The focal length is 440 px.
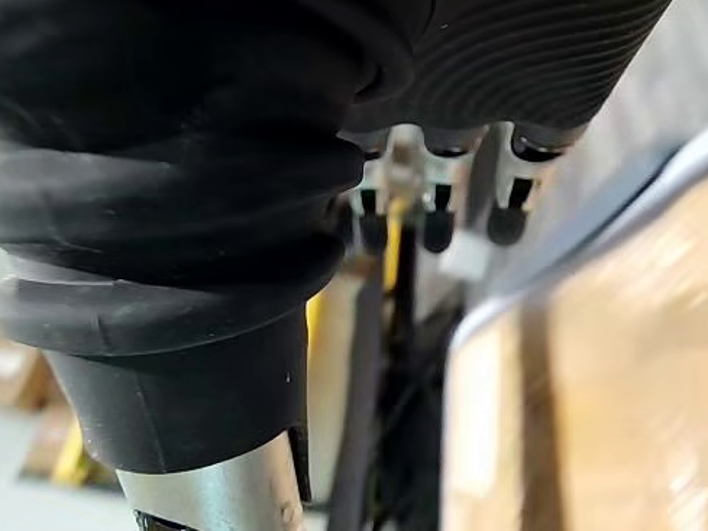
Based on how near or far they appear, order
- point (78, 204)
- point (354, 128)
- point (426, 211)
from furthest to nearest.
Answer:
point (426, 211) > point (354, 128) > point (78, 204)

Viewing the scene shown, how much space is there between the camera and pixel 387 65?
6.7 cm

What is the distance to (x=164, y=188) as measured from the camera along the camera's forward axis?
0.172 ft

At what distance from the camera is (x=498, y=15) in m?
0.072

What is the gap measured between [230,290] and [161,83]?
26 millimetres

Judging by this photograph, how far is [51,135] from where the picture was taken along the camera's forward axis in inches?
1.93

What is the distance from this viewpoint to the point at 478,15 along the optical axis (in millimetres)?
72

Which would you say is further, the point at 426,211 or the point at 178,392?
the point at 426,211

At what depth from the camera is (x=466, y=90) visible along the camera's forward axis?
3.60 inches

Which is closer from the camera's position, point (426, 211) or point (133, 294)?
point (133, 294)

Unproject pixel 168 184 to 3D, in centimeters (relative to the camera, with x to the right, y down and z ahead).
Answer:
(-2.1, -0.9, 5.2)

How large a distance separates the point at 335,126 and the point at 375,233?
0.336 ft

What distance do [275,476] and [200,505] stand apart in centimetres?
1.5

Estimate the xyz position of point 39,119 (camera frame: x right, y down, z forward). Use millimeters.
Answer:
(-32, -15, 47)

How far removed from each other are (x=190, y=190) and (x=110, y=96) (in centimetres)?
1.2

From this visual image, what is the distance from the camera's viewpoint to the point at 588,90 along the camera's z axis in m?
0.093

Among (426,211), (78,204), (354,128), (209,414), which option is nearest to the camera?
(78,204)

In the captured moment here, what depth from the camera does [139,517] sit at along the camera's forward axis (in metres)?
0.083

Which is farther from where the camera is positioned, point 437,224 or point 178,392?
point 437,224

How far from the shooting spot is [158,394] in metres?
0.070

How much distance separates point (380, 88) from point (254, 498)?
0.080m

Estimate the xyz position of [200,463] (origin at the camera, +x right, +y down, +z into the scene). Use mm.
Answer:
(-28, 36, 78)
